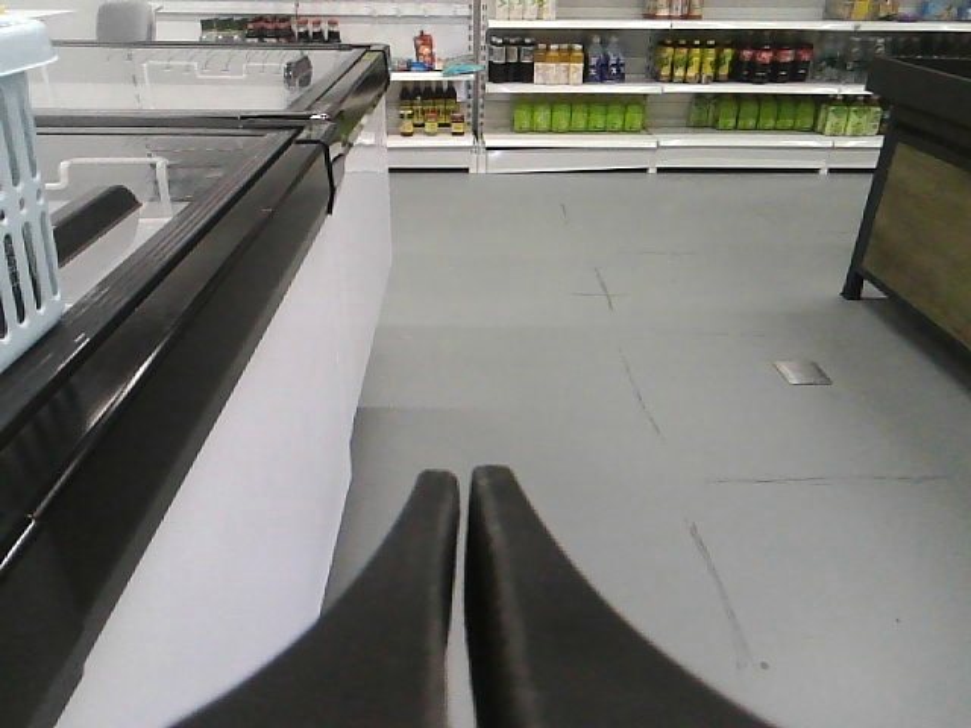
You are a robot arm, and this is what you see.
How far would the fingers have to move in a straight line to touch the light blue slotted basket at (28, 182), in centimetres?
about 33.9 cm
